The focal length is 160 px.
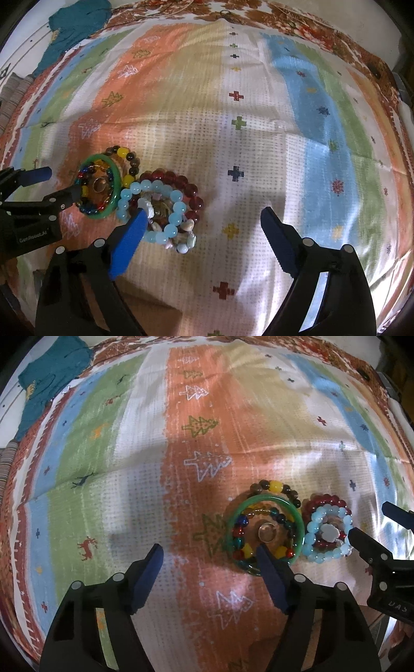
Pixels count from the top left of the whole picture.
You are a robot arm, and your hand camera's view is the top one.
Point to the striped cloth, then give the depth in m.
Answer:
(258, 129), 0.167 m

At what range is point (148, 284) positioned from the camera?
118mm

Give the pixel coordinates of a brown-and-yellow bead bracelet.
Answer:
(123,152)

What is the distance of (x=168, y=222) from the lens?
0.436ft

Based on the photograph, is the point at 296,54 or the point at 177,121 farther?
the point at 296,54

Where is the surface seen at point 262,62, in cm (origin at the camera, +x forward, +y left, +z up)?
(23.3, -10.3, 19.6)

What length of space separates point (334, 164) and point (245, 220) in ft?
0.479

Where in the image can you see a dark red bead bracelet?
(180, 181)

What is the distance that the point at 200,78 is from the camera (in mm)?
206

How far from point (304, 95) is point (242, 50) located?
152 mm

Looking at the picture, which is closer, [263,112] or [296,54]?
[263,112]

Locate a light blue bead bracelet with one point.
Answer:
[155, 186]

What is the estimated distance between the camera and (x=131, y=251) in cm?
8.1

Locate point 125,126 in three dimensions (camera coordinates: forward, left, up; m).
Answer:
(0.168, 0.097, 0.051)

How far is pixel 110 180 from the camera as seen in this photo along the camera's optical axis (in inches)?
5.91

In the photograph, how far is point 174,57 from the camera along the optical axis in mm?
234

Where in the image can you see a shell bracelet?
(187, 226)

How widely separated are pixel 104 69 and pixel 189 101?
0.228 meters

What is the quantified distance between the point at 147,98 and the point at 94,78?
0.564 ft

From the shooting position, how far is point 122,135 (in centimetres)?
16.5

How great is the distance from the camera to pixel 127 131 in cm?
16.5

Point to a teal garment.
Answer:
[75, 23]

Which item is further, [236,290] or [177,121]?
[177,121]
